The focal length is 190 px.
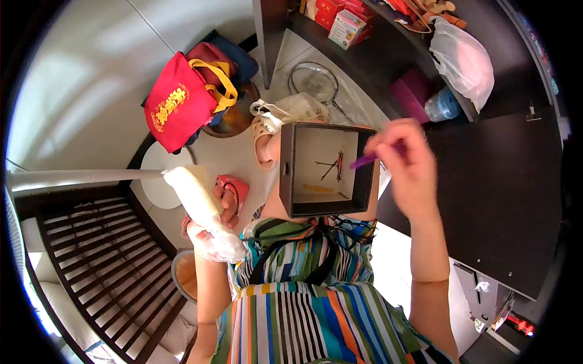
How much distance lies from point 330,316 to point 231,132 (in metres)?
0.73

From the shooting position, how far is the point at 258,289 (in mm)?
241

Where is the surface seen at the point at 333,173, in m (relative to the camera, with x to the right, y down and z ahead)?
(0.086, -0.018, 0.372)

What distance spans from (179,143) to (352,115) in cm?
72.3

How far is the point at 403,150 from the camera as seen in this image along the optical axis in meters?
0.17

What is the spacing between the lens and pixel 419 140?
0.506 ft

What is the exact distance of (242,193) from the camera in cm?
73.6

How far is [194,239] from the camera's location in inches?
9.61

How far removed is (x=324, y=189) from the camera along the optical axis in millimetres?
373

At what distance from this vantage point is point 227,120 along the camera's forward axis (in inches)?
25.50

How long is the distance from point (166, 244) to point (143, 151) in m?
0.50

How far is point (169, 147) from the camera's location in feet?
1.64

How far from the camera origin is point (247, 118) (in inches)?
29.37

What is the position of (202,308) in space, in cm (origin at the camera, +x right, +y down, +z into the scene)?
(-16.7, 23.9, 26.5)

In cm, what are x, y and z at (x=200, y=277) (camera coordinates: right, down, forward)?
(-16.2, 17.2, 27.5)
